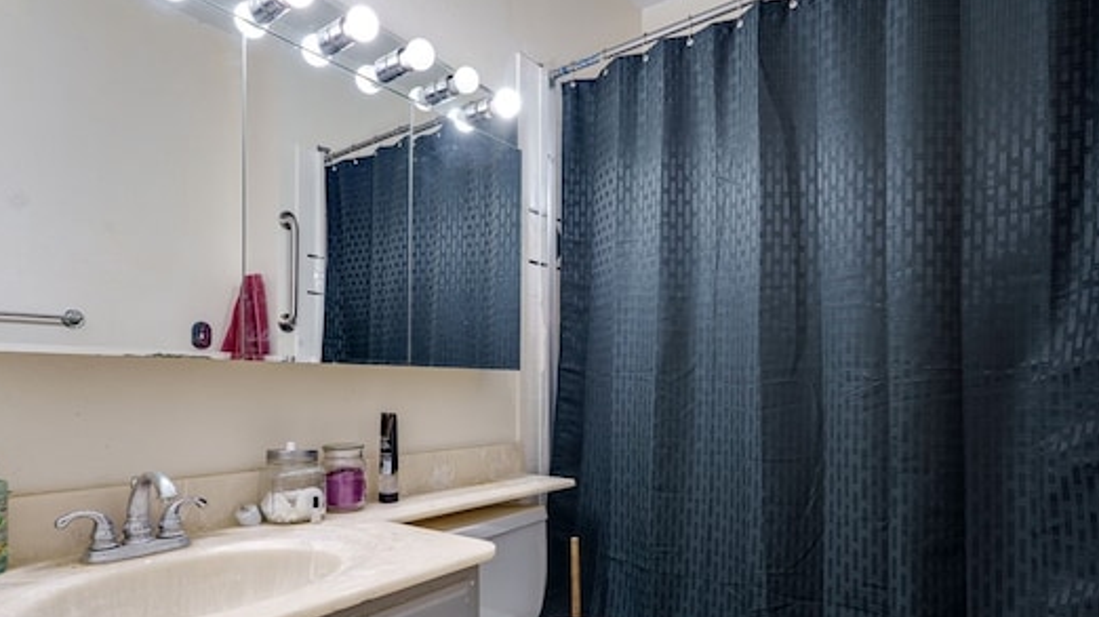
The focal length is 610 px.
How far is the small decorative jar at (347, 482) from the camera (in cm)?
132.3
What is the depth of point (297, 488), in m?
1.225
